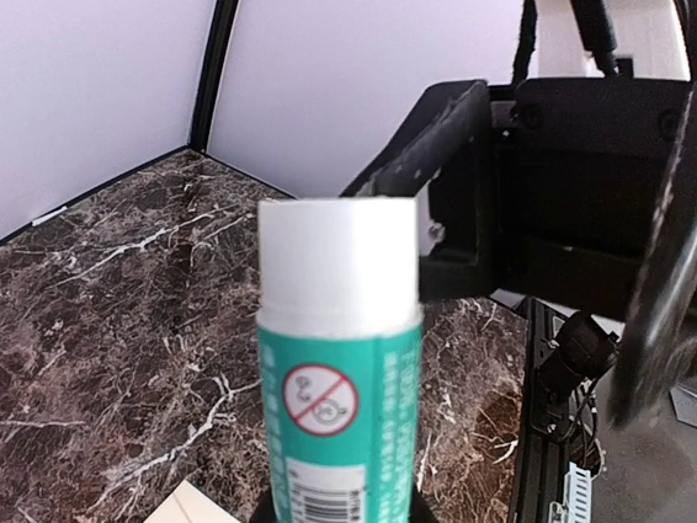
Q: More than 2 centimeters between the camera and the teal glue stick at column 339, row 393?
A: yes
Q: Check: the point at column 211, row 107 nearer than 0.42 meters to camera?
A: no
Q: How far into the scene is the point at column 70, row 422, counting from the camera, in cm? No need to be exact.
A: about 31 centimeters
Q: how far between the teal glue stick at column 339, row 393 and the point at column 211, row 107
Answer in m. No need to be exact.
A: about 0.85 meters
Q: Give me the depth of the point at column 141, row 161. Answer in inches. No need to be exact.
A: about 27 inches
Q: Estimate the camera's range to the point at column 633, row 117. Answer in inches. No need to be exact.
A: about 3 inches
